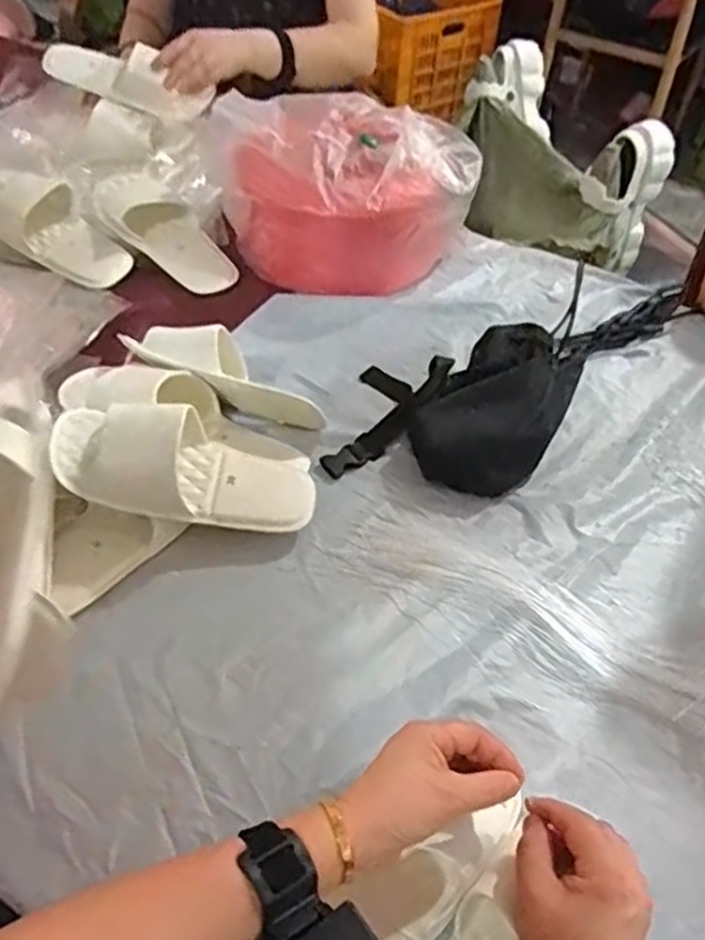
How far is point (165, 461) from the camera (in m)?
0.639
